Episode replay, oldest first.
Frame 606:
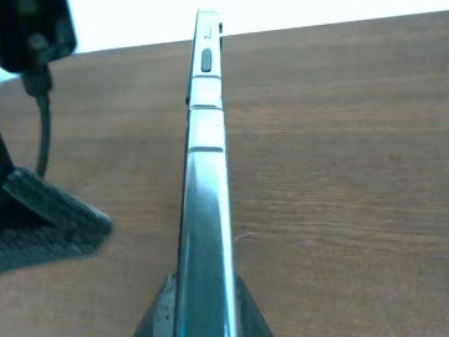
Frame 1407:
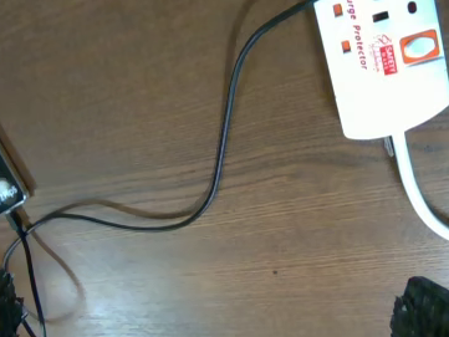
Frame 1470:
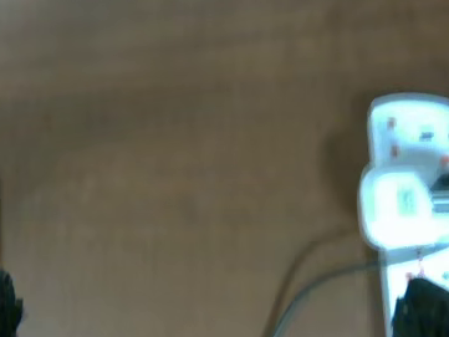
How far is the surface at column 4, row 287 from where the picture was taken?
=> Around 89 mm
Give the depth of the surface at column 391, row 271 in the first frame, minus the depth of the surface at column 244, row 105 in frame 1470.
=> -54 mm
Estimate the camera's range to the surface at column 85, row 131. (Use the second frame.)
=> Around 351 mm
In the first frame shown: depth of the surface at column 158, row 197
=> Around 384 mm
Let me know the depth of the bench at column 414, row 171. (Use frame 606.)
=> Around 320 mm
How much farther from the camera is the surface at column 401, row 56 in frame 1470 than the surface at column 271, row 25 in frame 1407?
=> 51 mm
